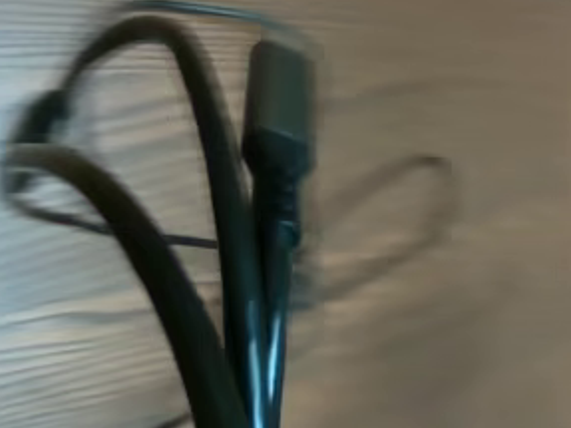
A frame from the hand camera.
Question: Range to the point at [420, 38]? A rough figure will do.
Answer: Roughly 0.52 m from the viewpoint.

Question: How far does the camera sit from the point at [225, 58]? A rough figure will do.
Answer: It's 0.40 m away.

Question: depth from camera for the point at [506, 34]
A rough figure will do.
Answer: Depth: 0.59 m.

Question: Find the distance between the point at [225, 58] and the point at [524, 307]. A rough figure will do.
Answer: Close to 0.37 m.

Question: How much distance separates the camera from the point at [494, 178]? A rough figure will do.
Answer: 0.57 m or so.

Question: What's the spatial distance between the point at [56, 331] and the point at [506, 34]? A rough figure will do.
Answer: 0.46 m or so.

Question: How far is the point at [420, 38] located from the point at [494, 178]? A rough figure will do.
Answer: About 0.14 m apart.

